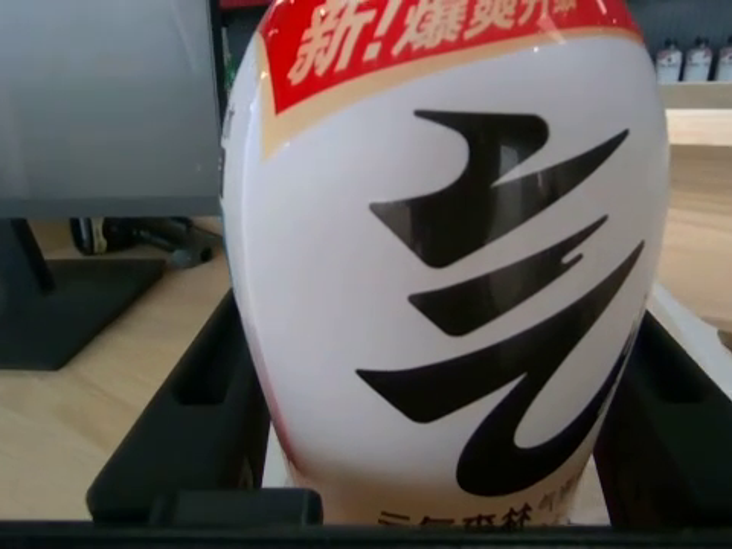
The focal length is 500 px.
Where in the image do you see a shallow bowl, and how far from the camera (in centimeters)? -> can't see any shallow bowl
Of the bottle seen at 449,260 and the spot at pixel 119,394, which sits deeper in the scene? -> the spot at pixel 119,394
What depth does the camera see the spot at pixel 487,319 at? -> 6.5 centimeters
